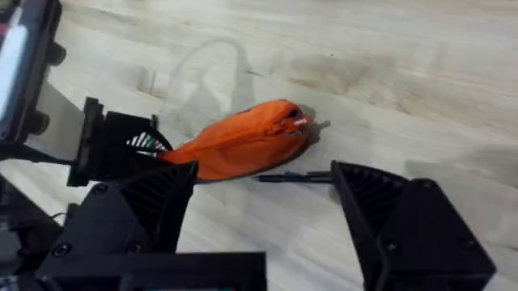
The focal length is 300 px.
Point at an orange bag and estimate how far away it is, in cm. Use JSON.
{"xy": [251, 141], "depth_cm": 36.7}
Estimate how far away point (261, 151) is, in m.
0.371
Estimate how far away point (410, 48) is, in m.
0.365
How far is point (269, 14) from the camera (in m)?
0.462
